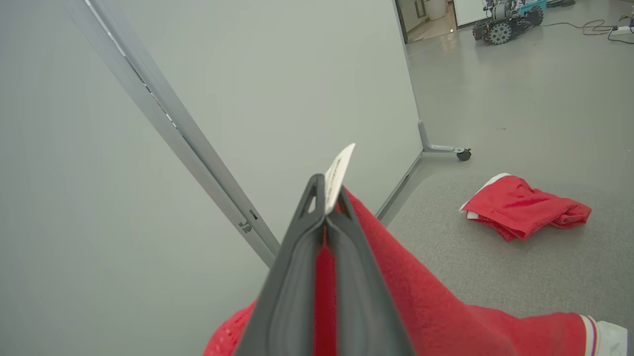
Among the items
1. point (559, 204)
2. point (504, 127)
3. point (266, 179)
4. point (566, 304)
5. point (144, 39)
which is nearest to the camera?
point (566, 304)

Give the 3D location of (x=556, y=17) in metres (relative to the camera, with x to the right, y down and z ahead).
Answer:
(2.383, -1.522, 2.216)

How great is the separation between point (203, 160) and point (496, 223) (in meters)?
0.596

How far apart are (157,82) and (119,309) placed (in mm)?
446

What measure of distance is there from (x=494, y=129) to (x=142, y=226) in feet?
5.309

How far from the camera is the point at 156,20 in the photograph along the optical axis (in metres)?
0.450

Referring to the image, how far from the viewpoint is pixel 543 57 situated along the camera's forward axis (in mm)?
1798

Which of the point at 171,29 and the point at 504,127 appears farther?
the point at 504,127

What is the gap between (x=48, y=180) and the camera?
1.224 ft

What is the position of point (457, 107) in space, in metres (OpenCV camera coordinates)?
(1.008, -0.449, 1.697)

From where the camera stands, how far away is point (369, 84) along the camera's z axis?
886mm

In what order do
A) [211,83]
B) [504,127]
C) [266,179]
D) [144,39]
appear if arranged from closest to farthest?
[144,39] → [211,83] → [266,179] → [504,127]

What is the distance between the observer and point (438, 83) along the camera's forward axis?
2.215 m

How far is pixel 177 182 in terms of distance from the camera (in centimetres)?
50.3

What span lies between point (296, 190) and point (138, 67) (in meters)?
0.460

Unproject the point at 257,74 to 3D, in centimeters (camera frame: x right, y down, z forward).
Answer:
(-14.5, -24.1, 60.1)

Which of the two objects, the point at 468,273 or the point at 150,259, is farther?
the point at 150,259

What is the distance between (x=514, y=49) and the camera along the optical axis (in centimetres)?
213.5

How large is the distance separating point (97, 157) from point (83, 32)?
0.215m

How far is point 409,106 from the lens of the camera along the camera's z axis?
42.78 inches

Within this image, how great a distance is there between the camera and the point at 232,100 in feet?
1.859

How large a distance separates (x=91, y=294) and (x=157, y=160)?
10.56 inches

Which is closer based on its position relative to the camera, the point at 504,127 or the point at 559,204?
the point at 559,204
